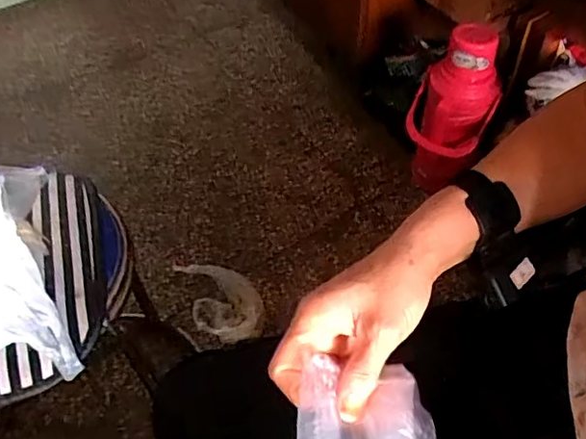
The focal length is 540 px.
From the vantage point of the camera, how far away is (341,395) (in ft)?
1.115

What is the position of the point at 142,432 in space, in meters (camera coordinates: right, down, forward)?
(-0.265, 0.384, 1.021)

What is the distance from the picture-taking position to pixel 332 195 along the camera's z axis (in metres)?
1.335

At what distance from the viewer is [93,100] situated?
1594mm

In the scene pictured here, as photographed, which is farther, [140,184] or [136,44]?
[136,44]

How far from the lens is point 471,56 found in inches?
41.17

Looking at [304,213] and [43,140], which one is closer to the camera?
[304,213]

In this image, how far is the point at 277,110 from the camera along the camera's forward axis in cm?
150.0

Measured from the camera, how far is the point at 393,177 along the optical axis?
1336 mm

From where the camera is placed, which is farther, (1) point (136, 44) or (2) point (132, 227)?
(1) point (136, 44)

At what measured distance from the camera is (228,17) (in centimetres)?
197.8

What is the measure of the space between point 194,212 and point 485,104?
0.697 m

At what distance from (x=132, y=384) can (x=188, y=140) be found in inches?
25.80

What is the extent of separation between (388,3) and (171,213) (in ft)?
2.339

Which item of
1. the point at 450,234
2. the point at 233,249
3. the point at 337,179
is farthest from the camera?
the point at 337,179

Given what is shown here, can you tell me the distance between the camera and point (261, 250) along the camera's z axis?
1246mm

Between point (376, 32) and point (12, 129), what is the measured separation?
95.6 centimetres

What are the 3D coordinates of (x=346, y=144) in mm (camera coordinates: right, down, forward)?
(144, -194, 1416)

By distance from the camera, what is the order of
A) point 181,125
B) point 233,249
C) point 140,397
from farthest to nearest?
point 181,125 → point 233,249 → point 140,397

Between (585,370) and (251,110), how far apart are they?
125.9 centimetres

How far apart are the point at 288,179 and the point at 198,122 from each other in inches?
12.05

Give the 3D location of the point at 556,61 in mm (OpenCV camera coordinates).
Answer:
(609, -367, 1192)

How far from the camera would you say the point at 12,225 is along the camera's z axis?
0.631 meters
